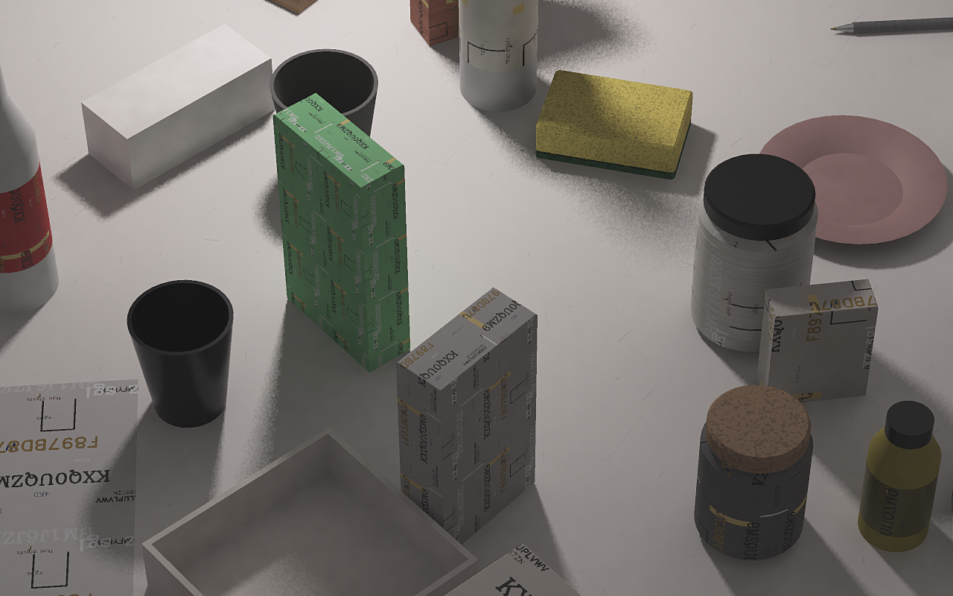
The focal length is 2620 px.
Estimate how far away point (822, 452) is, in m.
1.772
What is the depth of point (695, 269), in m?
1.822
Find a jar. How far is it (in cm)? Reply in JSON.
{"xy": [753, 472], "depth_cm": 164.2}
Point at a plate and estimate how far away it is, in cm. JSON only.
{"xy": [864, 176], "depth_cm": 196.3}
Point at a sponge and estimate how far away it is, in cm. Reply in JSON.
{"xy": [614, 124], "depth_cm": 196.3}
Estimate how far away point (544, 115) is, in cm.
197.1
